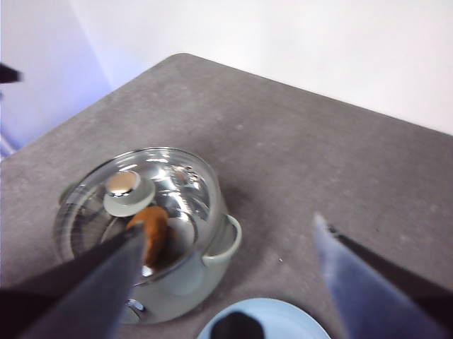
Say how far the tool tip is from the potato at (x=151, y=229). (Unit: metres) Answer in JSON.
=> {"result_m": 0.368}
